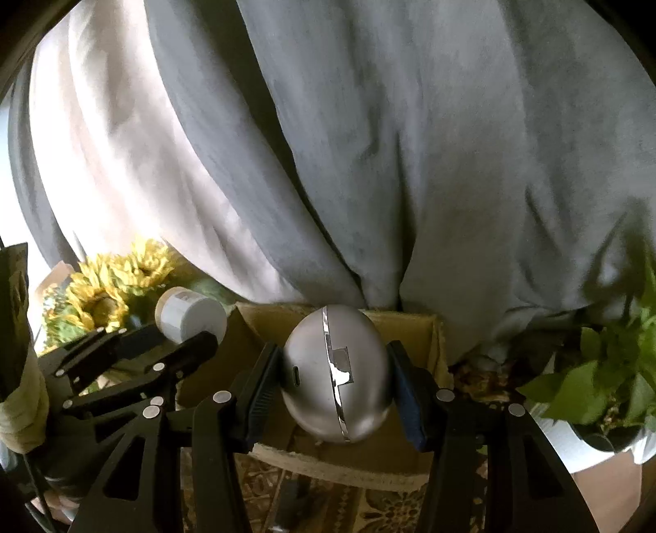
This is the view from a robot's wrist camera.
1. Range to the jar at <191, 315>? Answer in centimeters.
I'd say 13.6 centimeters.
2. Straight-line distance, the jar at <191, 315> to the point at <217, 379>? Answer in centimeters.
Estimated: 14.6 centimeters.
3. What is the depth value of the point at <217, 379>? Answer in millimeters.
245 millimeters.
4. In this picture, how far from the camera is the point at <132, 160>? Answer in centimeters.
That's 20.3 centimeters.
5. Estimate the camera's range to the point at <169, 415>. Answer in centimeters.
Roughly 6.4 centimeters from the viewpoint.
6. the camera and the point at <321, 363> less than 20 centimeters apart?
yes
